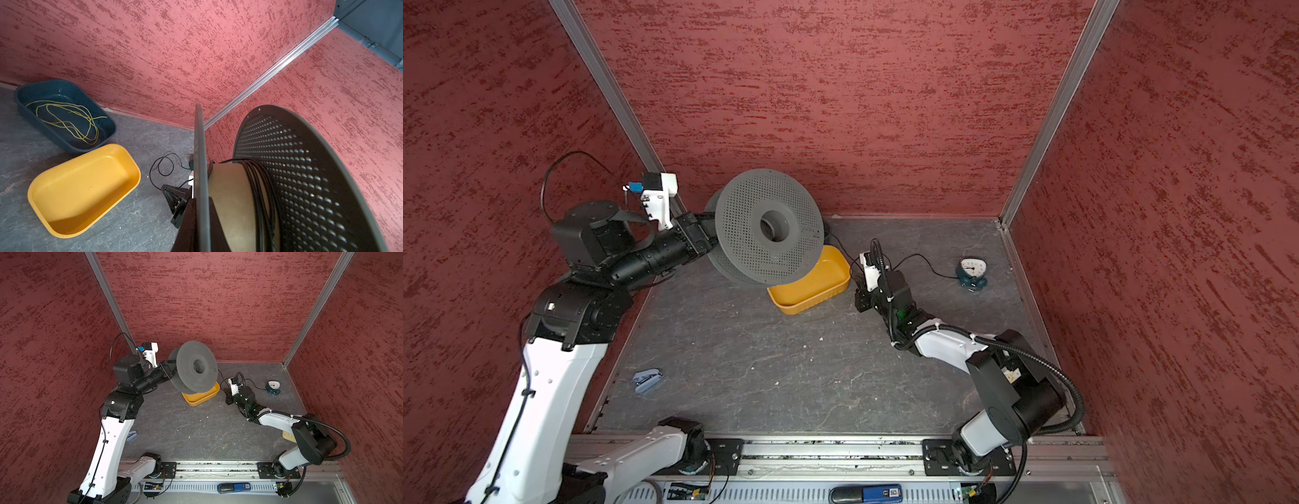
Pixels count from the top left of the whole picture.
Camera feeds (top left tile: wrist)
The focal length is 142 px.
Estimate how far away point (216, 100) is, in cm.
88.1
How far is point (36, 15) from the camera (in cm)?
33.9
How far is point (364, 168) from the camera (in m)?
0.56
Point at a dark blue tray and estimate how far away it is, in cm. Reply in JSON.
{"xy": [104, 119], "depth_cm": 53.0}
